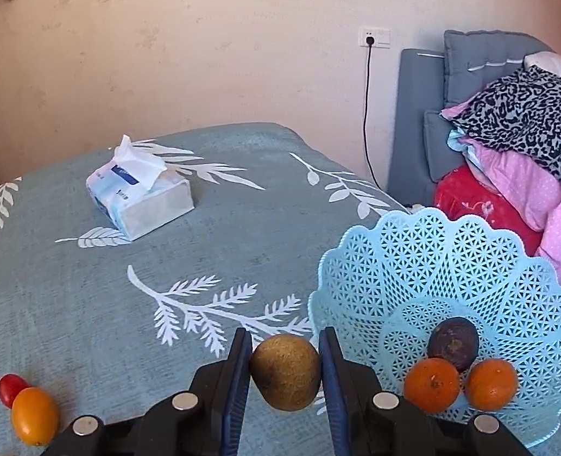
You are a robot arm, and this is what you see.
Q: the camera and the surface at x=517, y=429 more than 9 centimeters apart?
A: yes
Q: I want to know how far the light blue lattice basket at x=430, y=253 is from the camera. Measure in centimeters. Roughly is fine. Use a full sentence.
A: From where the picture was taken, the light blue lattice basket at x=430, y=253 is about 28 centimeters away.
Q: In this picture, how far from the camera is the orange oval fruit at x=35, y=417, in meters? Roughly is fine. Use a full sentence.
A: The orange oval fruit at x=35, y=417 appears at a camera distance of 0.15 meters.
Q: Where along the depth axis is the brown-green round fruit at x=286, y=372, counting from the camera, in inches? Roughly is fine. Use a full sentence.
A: The camera sees the brown-green round fruit at x=286, y=372 at a depth of 4 inches.
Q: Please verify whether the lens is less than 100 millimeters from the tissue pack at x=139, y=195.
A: no
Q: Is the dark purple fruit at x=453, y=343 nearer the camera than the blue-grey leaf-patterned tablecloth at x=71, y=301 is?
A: yes
